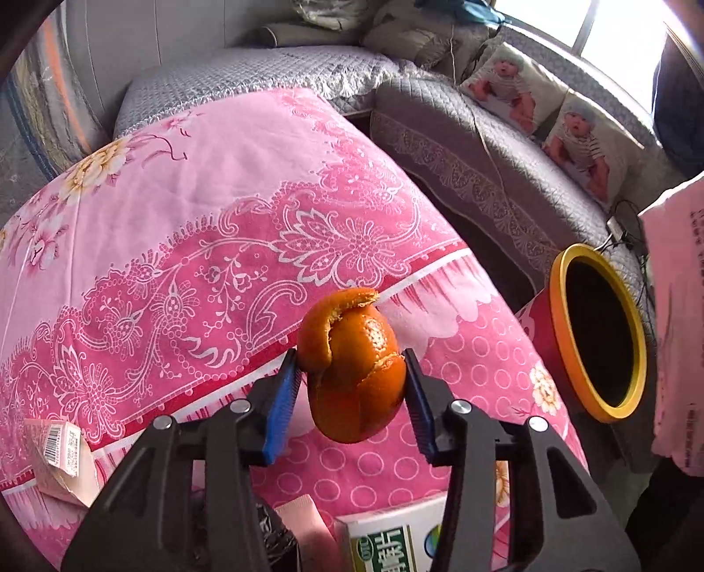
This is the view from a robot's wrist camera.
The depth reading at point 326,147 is 25.1 cm.
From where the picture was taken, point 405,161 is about 90.7 cm away.
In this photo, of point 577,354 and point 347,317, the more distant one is point 577,354.
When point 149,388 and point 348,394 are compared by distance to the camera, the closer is point 348,394.
